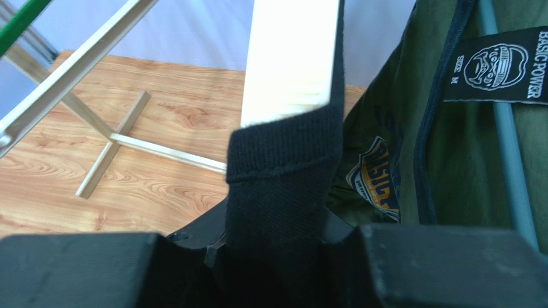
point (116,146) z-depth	23.8 inches.
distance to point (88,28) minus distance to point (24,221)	4.6 inches.
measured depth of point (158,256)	1.5 inches.
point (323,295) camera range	2.5 inches.
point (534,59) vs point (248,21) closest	Point (534,59).
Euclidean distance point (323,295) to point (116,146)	25.5 inches.
